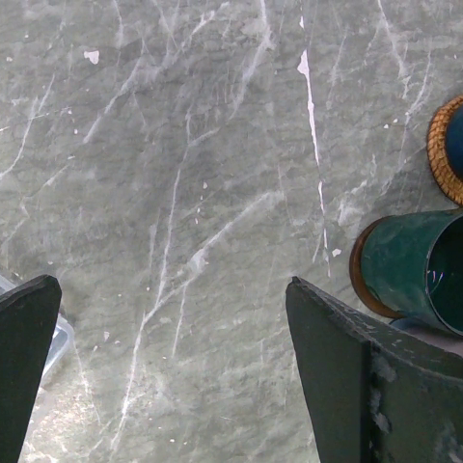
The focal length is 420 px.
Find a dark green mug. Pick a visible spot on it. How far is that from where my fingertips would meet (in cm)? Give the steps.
Where the fingertips would meet: pixel (169, 283), depth ≈ 14.9 cm
Dark green mug: pixel (445, 270), depth ≈ 36.1 cm
Forward = object depth − fingertip depth = 36.1 − 14.9 = 21.2 cm
Right of the fingertips ≈ 23.2 cm
Down from the fingertips ≈ 1.4 cm
Total distance = √(forward² + right² + down²) = √(21.2² + 23.2² + 1.4²) = 31.5 cm
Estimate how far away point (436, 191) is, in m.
0.376
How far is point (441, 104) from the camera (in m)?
0.377
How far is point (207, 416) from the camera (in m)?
0.343
